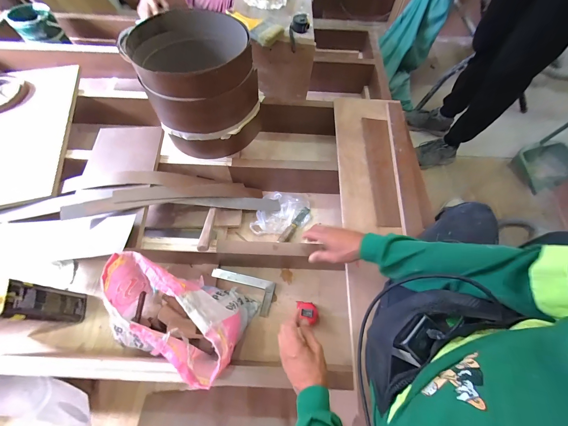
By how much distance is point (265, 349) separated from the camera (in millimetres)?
682

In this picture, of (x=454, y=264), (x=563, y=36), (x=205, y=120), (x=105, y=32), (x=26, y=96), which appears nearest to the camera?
(x=454, y=264)

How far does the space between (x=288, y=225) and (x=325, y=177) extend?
211mm

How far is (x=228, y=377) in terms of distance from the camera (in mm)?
520

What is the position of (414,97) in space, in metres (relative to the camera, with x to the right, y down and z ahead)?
(0.701, -0.622, 1.285)

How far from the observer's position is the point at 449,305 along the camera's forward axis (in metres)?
0.334

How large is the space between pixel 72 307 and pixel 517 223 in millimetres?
1666

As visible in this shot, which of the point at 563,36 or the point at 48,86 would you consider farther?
the point at 48,86

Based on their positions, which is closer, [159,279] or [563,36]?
[159,279]

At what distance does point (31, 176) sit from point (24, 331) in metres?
0.713

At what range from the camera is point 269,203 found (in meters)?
0.857

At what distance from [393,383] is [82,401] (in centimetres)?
63.4

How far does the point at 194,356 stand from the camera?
0.562 metres

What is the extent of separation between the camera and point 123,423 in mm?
585

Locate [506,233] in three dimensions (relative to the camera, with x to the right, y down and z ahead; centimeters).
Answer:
(96.8, 8.9, 104.1)

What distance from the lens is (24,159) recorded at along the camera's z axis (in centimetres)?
99.2

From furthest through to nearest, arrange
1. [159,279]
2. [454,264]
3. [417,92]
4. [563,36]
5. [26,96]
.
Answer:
[417,92] → [26,96] → [563,36] → [159,279] → [454,264]

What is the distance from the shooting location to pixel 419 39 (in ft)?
3.754

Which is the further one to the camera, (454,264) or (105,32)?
(105,32)

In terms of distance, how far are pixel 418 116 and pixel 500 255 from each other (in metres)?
1.086

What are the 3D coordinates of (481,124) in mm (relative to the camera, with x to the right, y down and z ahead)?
(821, -369, 993)

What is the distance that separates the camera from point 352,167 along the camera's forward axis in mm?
758

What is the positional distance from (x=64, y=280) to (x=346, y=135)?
3.269 feet
